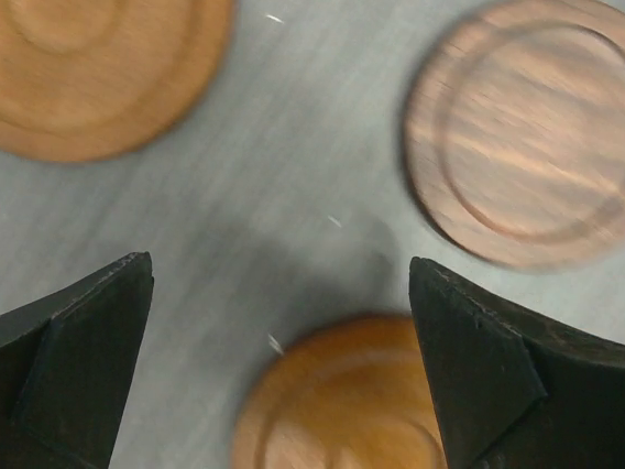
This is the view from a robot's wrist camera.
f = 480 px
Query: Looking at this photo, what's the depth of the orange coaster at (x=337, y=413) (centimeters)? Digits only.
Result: 16
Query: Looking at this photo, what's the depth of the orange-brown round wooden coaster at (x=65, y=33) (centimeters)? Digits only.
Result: 15
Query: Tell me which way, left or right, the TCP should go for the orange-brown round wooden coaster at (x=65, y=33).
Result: left
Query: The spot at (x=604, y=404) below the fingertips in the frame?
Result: yes
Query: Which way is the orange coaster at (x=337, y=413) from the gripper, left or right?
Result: right
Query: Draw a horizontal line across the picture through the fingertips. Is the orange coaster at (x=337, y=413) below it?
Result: yes
